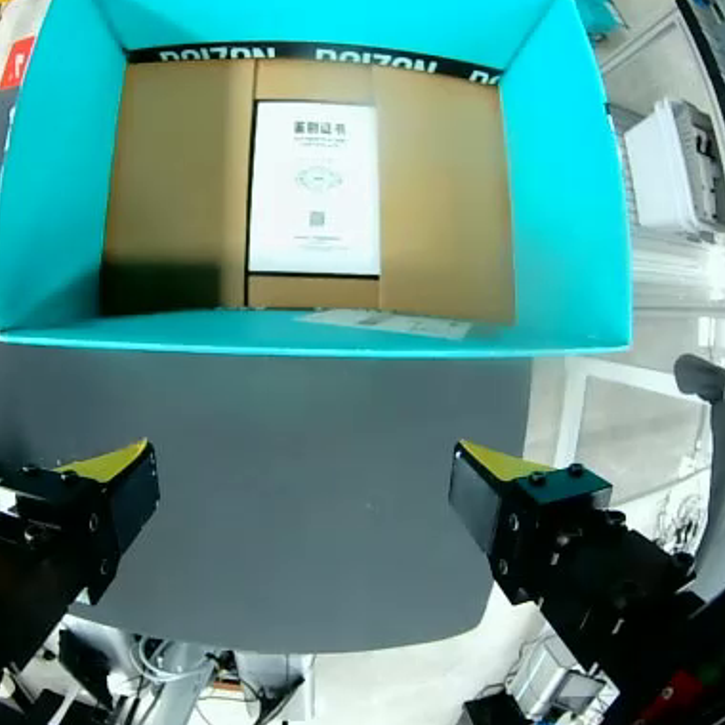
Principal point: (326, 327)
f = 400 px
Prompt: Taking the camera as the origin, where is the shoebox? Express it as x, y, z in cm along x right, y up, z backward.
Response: (-18.9, 11.1, -25.1)

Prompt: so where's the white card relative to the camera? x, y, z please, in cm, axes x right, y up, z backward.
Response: (0.2, 10.5, -34.7)

